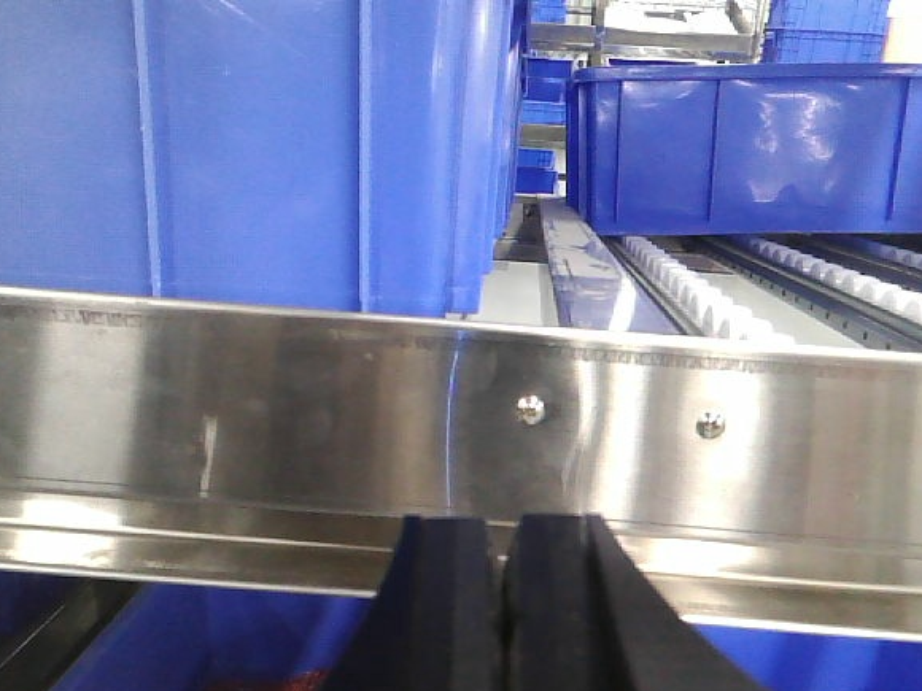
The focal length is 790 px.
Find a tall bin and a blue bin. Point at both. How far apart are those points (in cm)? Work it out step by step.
Tall bin: at (263, 151), depth ≈ 23.7 cm
Blue bin: at (679, 150), depth ≈ 79.1 cm
Offset across the image ≈ 29.2 cm
Depth offset = 79.1 - 23.7 = 55.4 cm
Distance = √(offset across the image² + depth offset²) = √(29.2² + 55.4²) = 62.6 cm
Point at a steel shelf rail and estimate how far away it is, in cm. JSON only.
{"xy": [803, 488], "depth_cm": 25.0}
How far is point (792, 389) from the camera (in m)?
0.240
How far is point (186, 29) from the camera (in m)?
0.226
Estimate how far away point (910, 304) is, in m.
0.510
